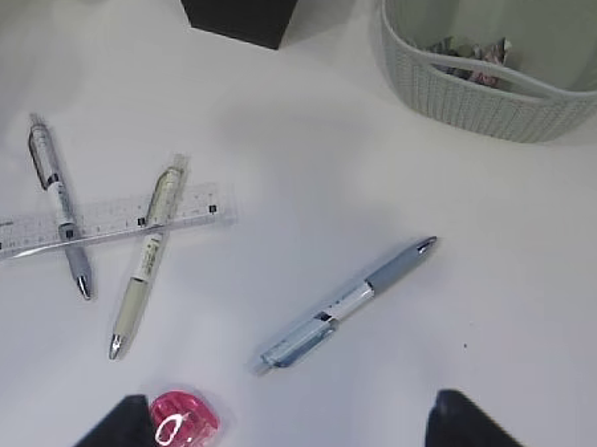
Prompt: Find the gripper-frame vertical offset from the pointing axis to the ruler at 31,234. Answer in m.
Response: The TCP, moving up or down in the gripper's frame to center on the ruler at 31,234, needs to go 0.090 m down.

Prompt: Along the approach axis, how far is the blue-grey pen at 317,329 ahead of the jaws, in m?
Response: Approx. 0.262 m.

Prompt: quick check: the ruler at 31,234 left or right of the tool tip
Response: Left!

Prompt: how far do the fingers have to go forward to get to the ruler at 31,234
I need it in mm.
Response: Something like 331 mm.

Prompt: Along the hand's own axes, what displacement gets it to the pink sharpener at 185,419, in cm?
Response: You'd move 5.8 cm to the left, 17.4 cm down and 22.9 cm forward.

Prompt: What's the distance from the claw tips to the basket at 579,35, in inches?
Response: 17.2 in, roughly.

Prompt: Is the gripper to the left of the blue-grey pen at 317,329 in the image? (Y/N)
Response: Y.

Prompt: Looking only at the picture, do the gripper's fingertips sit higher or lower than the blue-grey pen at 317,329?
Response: In the picture, the gripper's fingertips appear lower than the blue-grey pen at 317,329.

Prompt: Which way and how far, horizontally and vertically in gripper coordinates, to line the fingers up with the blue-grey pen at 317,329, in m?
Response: The alignment correction needed for the blue-grey pen at 317,329 in the gripper frame is 0.025 m to the right and 0.131 m down.

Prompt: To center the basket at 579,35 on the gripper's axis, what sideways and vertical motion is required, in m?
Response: Aligning the claw with the basket at 579,35 in the gripper frame takes 0.212 m to the right and 0.036 m up.

